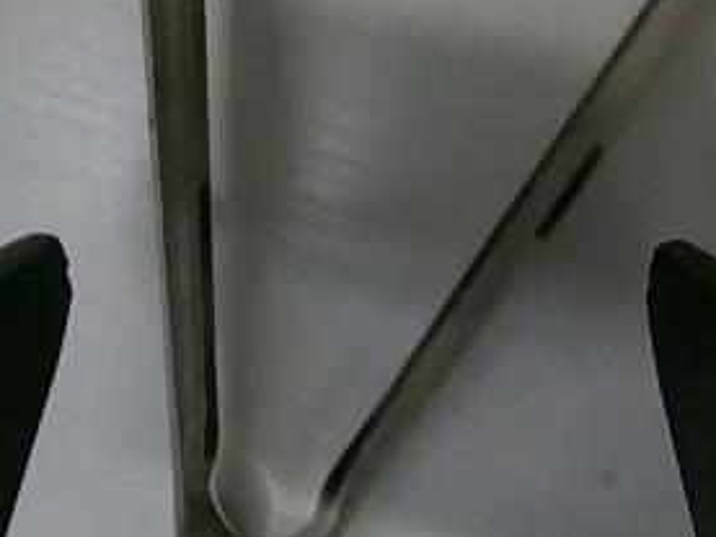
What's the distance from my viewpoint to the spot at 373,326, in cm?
About 17.1 cm.
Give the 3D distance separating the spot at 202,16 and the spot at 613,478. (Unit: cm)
About 10.2 cm.
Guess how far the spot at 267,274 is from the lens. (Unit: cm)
About 17.1 cm.
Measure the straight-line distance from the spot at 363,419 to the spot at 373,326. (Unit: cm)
About 1.9 cm.
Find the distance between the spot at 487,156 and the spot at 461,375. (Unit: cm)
About 4.0 cm.
